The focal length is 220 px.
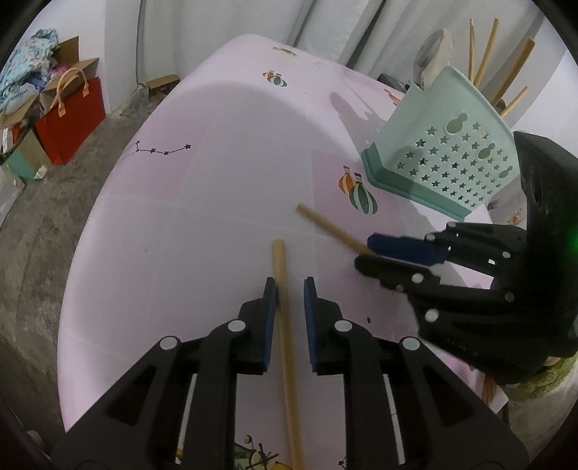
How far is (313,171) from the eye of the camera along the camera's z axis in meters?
0.193

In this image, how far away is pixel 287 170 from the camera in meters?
0.183

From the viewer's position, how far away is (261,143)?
0.623 ft

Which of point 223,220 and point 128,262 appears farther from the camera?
point 223,220

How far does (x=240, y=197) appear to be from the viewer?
0.155 meters

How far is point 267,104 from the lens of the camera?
0.228m

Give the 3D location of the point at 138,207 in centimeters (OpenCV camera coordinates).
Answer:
(-10.3, -1.5, 12.4)

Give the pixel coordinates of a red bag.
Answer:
[72,119]

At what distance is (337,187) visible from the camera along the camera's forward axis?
19.4 centimetres

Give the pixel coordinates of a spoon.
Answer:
(430,58)

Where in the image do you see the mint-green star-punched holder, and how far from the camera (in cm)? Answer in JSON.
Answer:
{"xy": [451, 159], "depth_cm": 17.0}

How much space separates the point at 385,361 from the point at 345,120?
11.25 inches

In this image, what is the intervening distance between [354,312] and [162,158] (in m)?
0.184

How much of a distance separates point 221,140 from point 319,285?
0.143 meters

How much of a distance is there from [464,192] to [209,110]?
1.004ft

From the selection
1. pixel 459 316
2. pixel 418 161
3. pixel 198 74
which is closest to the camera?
pixel 459 316

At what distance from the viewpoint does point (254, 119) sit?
206 mm

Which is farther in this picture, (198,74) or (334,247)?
(198,74)

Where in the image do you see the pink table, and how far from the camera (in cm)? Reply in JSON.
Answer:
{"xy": [216, 181], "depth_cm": 15.4}

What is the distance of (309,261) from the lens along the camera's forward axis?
5.83 inches

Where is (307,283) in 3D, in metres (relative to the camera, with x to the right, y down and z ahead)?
(0.009, 0.029, 0.116)
